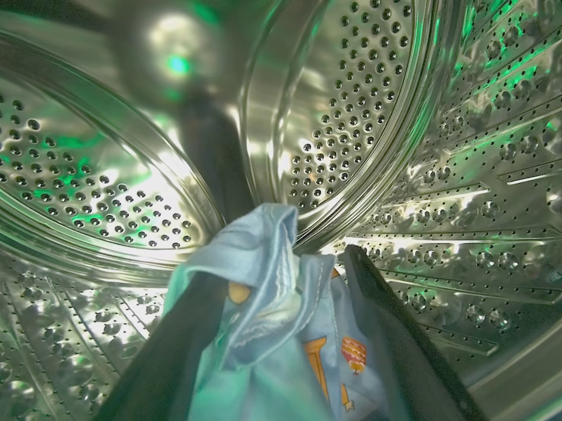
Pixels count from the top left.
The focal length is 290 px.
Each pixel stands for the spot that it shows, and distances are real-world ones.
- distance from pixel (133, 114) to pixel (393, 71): 268 mm
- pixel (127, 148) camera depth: 301 mm
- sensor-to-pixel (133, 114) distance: 276 mm
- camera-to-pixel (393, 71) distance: 299 mm
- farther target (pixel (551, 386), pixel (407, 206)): Pixel (407, 206)
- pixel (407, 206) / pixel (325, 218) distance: 105 mm
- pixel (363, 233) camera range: 347 mm
